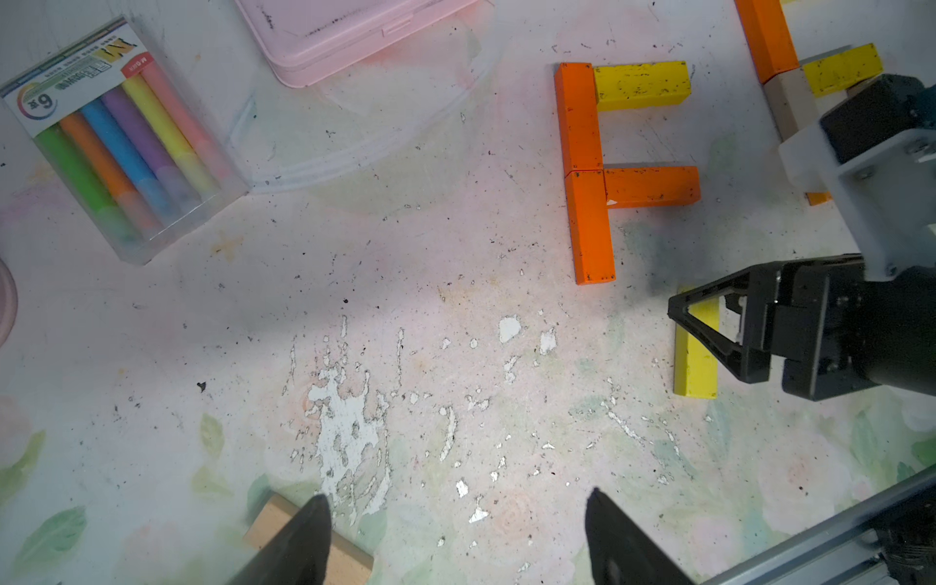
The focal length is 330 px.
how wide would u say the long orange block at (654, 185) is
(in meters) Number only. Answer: 0.032
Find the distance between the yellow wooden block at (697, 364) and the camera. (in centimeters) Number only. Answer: 27.8
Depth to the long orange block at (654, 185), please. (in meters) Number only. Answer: 0.282
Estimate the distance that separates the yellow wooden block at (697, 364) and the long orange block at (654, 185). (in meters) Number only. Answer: 0.147
